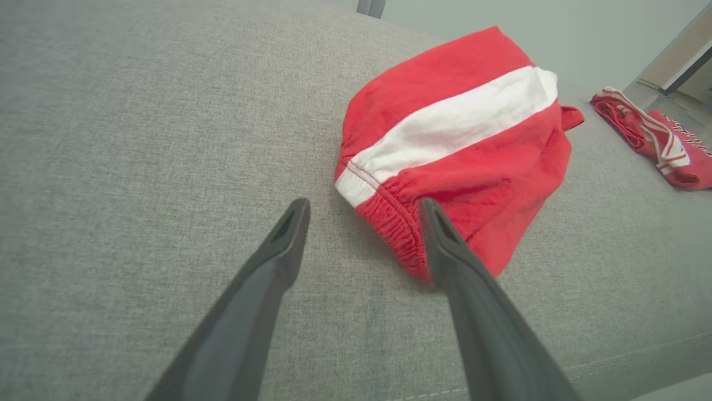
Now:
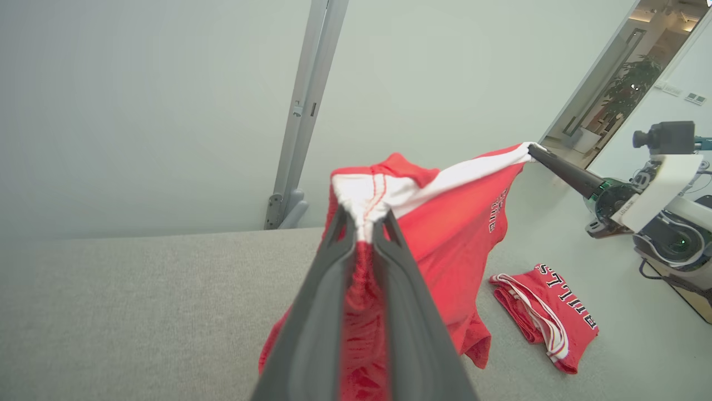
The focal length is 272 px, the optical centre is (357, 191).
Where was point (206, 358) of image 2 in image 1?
[270, 21]
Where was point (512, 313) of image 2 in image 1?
[616, 124]
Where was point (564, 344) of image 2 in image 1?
[685, 157]
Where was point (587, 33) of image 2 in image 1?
out of view
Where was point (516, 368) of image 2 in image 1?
[614, 154]
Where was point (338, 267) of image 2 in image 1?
moved
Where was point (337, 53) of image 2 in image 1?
out of view
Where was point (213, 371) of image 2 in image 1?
[274, 27]
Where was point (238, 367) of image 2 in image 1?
[298, 32]
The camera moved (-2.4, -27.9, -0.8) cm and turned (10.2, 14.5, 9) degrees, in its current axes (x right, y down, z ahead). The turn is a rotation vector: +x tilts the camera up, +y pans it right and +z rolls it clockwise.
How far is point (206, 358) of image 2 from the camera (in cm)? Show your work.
Same point in image 1: (270, 21)
Lens distortion: small
Corrected for the turn = (270, 21) rotated by (-10.2, -14.5, -9) degrees = (174, 86)
Disparity in y = 86 - 358 = -272 px
Pixels from centre = 86 - 191 = -105 px
Depth = (focal length · move down - pixels from centre · move ahead) / disparity = (272 · (-27.9) - (-105) · (-0.8)) / (-272) = (-7588.8 - 84) / (-272) = -7672.8 / (-272) = 28.2 cm
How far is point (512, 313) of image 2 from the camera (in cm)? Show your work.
Same point in image 1: (616, 124)
Lens distortion: too large to triangulate
Estimated depth ≈ 46.0 cm
